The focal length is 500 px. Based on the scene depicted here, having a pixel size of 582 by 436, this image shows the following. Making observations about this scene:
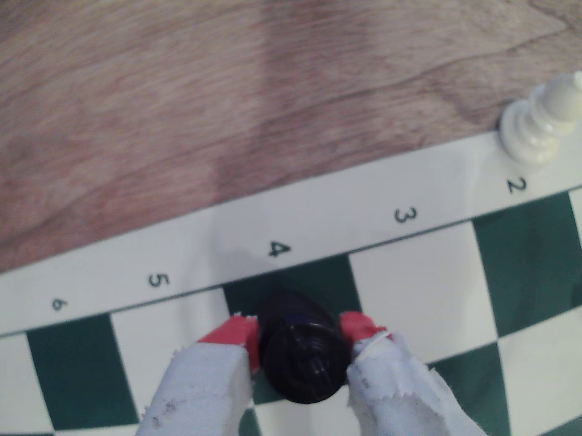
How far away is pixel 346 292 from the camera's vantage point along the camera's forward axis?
0.456 feet

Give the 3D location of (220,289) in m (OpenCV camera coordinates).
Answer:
(-0.020, 0.021, 0.142)

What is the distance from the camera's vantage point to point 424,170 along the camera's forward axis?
141 millimetres

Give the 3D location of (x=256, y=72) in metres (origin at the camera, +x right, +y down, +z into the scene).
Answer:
(-0.011, -0.046, 0.150)

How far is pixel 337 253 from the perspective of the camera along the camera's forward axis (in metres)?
0.141

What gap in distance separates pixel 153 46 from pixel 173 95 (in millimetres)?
22

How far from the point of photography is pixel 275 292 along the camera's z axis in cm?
13.6

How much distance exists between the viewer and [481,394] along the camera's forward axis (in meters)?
0.132

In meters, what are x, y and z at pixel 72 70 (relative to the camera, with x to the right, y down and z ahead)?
(-0.079, -0.054, 0.157)

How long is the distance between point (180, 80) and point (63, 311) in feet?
0.278

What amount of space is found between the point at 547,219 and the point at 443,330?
0.048 m

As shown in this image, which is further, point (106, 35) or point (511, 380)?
point (106, 35)

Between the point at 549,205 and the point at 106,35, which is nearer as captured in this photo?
the point at 549,205

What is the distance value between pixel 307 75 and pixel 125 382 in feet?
0.365

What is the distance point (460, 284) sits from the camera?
13.6 centimetres

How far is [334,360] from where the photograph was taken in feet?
0.333

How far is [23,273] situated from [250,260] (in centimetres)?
8.1

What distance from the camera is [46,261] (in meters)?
0.148

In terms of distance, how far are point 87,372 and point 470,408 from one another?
120mm

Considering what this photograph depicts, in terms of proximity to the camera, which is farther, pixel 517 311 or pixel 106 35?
pixel 106 35

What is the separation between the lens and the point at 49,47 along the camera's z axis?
0.523 ft
